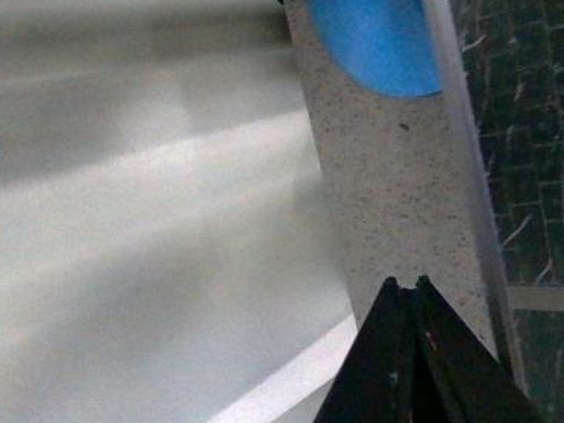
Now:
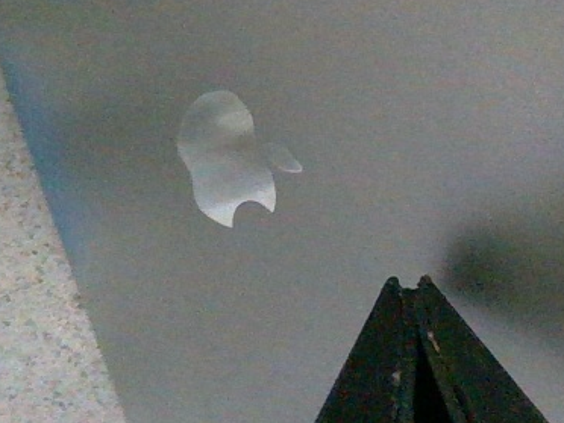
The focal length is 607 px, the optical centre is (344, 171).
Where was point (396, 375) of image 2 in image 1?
on the gripper
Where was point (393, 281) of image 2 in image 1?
on the gripper
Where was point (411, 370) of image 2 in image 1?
on the gripper
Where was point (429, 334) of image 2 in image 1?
on the gripper
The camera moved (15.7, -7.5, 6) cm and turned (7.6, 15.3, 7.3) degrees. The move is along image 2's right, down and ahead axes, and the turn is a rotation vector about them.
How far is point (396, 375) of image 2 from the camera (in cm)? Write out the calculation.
Same point in image 1: it moves with the camera, so can't triangulate
Estimated depth ≈ 7.4 cm
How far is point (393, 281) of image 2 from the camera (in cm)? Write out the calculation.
Same point in image 1: it moves with the camera, so can't triangulate
Estimated depth ≈ 9.1 cm
